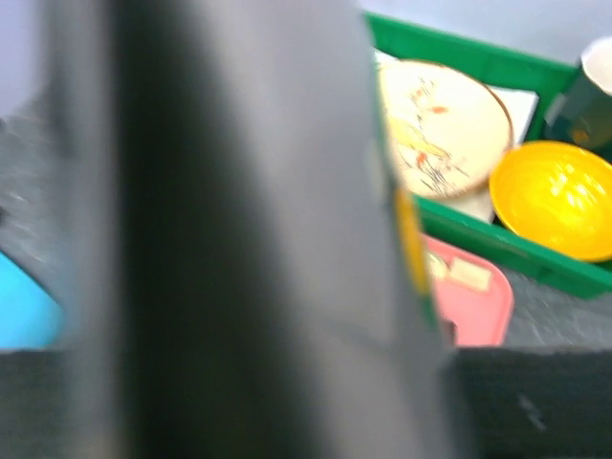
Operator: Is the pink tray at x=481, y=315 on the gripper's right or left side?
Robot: right
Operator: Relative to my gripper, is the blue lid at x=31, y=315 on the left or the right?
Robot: left
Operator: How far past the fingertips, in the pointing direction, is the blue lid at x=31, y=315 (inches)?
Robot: 3.7
